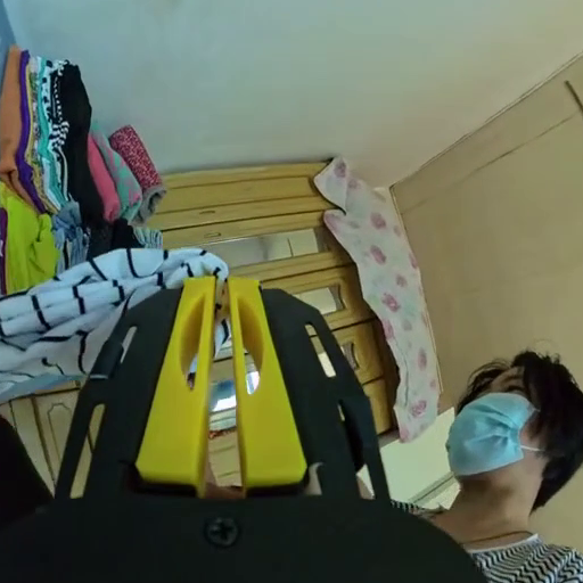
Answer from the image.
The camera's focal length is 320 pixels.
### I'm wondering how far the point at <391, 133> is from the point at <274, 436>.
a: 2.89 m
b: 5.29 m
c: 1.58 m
a

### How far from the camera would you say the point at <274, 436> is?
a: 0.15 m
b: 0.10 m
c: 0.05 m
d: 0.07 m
d

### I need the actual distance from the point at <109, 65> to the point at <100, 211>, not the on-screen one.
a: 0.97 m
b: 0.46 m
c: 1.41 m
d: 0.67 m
d

